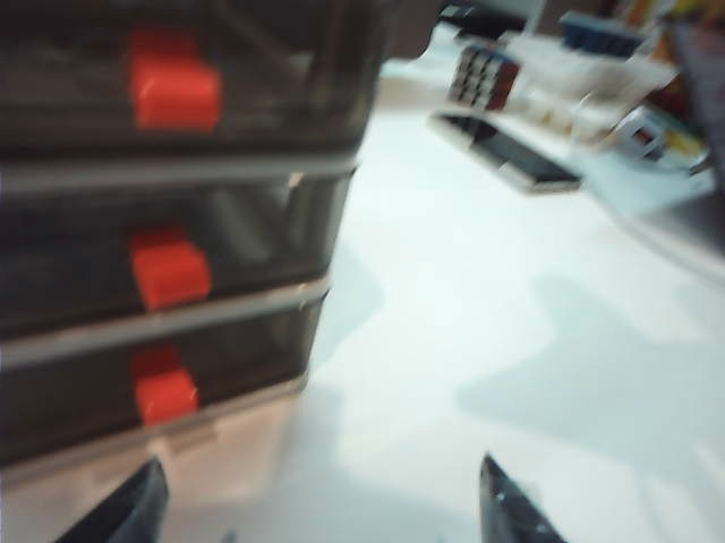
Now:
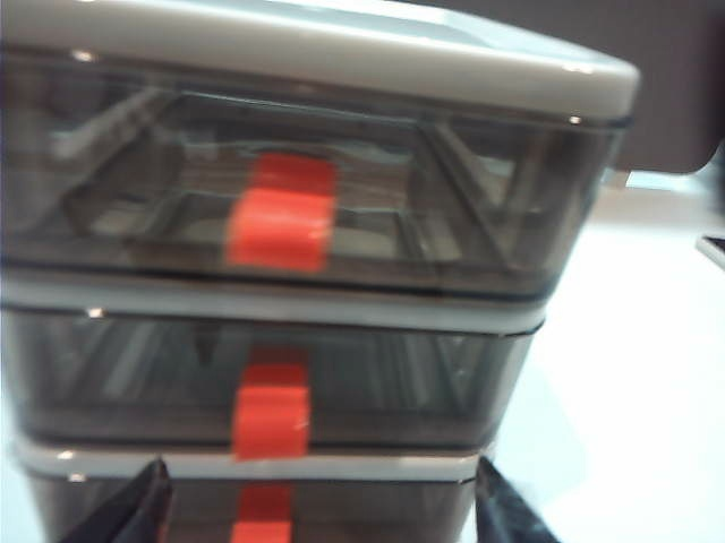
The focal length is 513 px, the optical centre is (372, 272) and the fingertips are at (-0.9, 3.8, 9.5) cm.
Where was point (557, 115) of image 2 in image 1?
out of view
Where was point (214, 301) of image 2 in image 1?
[110, 172]
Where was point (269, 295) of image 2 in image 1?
[157, 161]
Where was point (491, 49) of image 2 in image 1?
out of view
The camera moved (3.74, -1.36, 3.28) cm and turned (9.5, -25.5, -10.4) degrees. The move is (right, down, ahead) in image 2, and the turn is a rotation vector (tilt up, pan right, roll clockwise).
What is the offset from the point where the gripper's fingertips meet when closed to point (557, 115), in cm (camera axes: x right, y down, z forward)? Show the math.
Same point in image 1: out of view, so can't triangulate
Depth ~ 9.3 cm
Right of the camera = (x - centre x) * depth / focal length = (557 - 372) * 9.3 / 513 = 3.4 cm
Down from the camera = (y - centre y) * depth / focal length = (115 - 272) * 9.3 / 513 = -2.8 cm
From the fingertips = (right, down, depth) - fingertips = (3.4, -2.8, 9.3) - (-0.9, 3.8, 9.5) = (4.3, -6.6, -0.2) cm
Between the fingers? no
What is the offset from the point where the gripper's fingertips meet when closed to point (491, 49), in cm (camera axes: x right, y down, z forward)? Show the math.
Same point in image 1: out of view, so can't triangulate
Depth ~ 8.9 cm
Right of the camera = (x - centre x) * depth / focal length = (491 - 372) * 8.9 / 513 = 2.1 cm
Down from the camera = (y - centre y) * depth / focal length = (49 - 272) * 8.9 / 513 = -3.9 cm
From the fingertips = (right, down, depth) - fingertips = (2.1, -3.9, 8.9) - (-0.9, 3.8, 9.5) = (3.0, -7.7, -0.6) cm
Between the fingers? no
